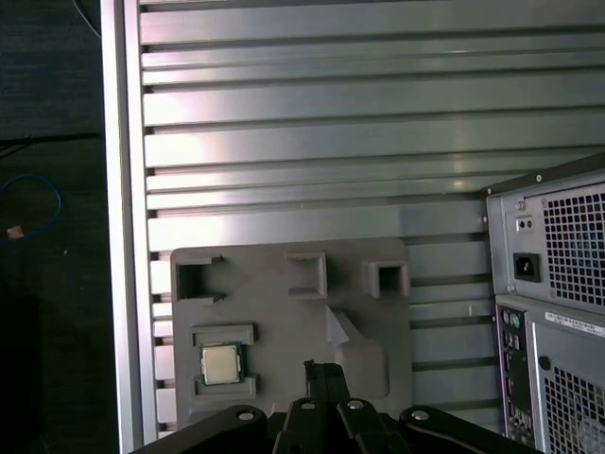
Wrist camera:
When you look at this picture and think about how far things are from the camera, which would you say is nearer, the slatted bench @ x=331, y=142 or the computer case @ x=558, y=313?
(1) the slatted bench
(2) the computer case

2

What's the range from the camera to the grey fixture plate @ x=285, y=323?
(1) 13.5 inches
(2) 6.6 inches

1

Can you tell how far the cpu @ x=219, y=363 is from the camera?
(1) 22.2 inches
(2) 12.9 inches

2

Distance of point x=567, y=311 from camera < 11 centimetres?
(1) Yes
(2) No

2

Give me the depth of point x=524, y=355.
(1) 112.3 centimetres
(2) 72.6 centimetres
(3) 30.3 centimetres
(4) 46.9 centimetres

3

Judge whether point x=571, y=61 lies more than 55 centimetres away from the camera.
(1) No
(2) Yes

1

